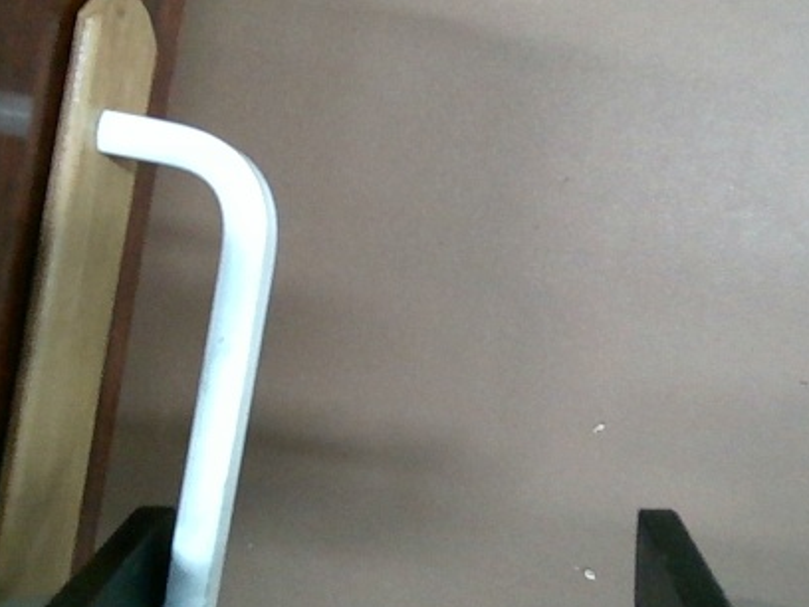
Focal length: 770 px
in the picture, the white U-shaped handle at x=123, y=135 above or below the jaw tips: above
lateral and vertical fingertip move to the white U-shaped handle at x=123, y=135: left: 4.9 centimeters, then up: 8.6 centimeters
